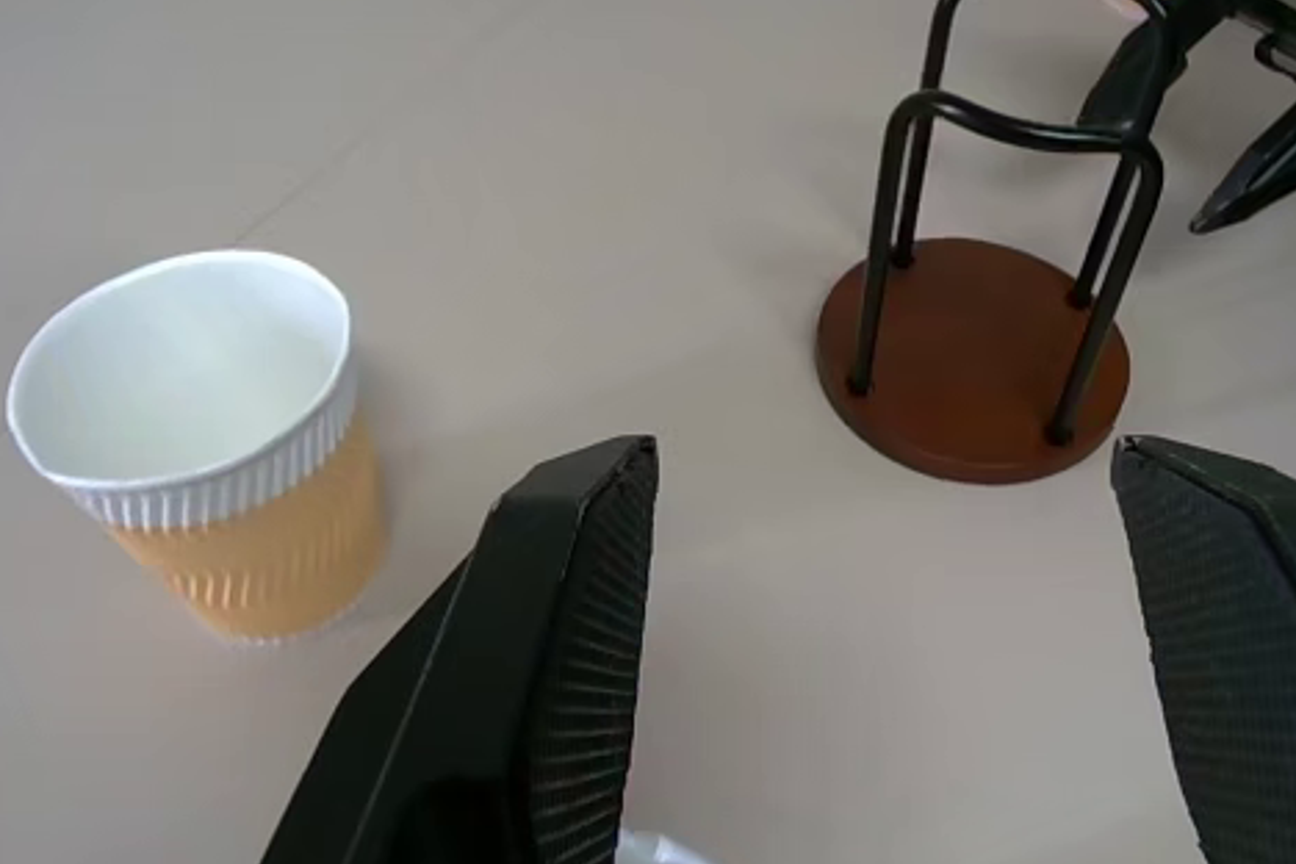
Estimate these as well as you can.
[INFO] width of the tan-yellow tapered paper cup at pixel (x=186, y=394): 10.2 cm
